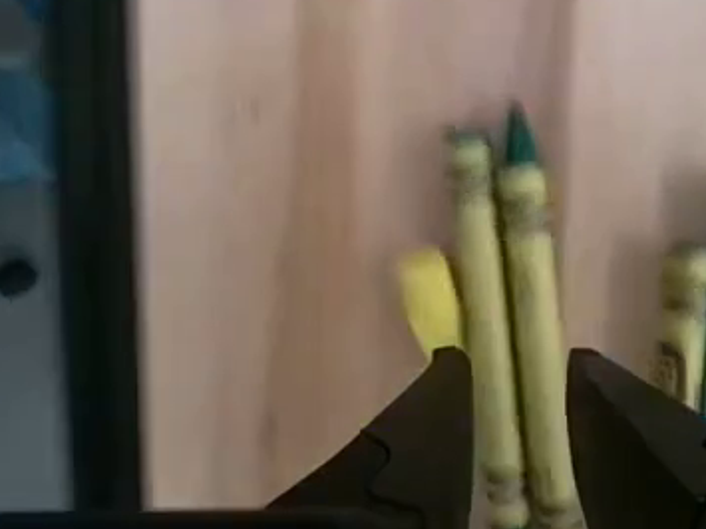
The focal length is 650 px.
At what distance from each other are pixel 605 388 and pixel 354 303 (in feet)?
0.213

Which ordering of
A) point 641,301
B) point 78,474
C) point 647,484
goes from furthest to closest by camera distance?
point 78,474, point 641,301, point 647,484

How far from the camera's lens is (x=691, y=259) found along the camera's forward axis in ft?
0.363

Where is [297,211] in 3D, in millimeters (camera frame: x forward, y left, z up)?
(139, 11, 11)

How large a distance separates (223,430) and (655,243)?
4.00 inches

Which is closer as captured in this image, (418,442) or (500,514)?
(418,442)

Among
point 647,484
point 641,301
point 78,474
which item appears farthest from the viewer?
point 78,474

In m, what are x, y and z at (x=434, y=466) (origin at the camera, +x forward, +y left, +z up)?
(0.065, -0.008, -0.020)

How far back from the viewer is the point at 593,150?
11.7 centimetres

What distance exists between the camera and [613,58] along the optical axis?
114 millimetres

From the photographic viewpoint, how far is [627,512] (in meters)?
0.073

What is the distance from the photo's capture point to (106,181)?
0.153 m

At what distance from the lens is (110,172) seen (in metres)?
0.153

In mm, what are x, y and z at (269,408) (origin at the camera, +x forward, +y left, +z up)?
(147, 17, -32)

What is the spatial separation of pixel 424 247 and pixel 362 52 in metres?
0.041

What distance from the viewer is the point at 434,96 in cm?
12.7

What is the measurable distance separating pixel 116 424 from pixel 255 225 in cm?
5.9

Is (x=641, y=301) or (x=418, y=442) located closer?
(x=418, y=442)

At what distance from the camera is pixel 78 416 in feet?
0.538

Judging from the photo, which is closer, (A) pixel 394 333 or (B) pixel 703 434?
(B) pixel 703 434

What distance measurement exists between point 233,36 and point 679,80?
3.53 inches

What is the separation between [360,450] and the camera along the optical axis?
2.72 inches

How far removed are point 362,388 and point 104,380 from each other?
62 millimetres
